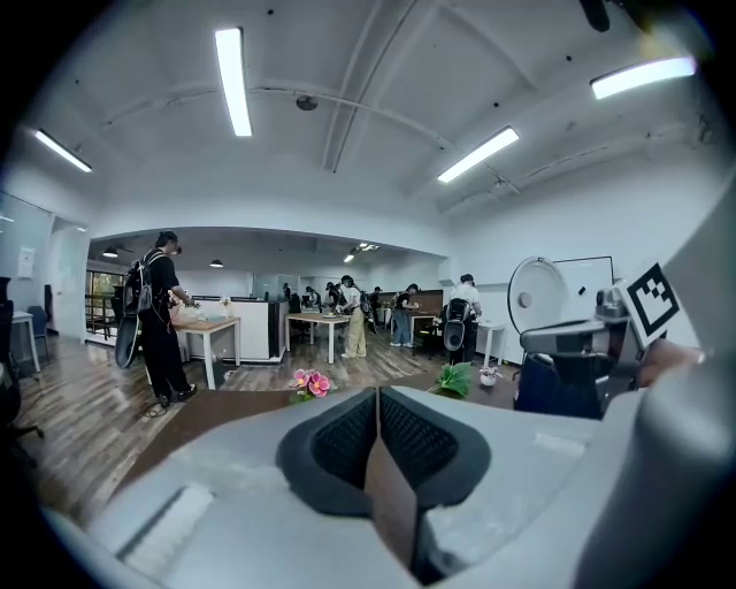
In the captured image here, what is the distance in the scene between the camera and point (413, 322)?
415.7 centimetres

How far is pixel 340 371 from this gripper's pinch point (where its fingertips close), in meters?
2.566

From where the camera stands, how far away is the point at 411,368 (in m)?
2.611

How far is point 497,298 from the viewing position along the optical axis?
2.776 meters

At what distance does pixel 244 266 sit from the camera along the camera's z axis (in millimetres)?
4500

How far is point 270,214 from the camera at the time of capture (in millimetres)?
2318

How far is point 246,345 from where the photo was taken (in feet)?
7.266

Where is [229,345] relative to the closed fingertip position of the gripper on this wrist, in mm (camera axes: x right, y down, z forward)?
(-2143, 600, 1977)

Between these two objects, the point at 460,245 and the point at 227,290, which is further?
the point at 227,290

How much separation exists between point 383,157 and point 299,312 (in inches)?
142.90

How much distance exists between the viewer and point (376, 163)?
251.2 centimetres

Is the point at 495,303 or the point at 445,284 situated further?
the point at 445,284

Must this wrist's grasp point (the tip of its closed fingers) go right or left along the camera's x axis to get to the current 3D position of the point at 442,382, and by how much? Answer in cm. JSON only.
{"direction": "right", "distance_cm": 25.0}

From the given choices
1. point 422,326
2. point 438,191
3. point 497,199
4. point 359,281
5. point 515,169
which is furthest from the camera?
point 359,281

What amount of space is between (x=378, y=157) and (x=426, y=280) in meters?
3.138

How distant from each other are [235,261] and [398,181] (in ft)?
16.521

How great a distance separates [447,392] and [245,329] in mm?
2721

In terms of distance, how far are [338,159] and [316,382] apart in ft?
10.406

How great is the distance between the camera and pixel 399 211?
10.292ft

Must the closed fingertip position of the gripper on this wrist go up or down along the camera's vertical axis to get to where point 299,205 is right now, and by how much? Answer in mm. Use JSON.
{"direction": "up", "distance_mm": 1611}

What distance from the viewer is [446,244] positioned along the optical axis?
139.47 inches

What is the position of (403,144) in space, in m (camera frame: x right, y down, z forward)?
(0.420, -2.323, 2.037)

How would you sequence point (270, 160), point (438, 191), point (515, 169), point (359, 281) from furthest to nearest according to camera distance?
point (359, 281) > point (438, 191) > point (270, 160) > point (515, 169)

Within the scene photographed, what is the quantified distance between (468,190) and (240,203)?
3924mm

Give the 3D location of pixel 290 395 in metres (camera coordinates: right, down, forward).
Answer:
(-0.279, 0.311, 0.503)

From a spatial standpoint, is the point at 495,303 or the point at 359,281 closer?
the point at 495,303

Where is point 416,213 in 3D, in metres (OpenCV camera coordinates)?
(0.862, -1.797, 3.273)
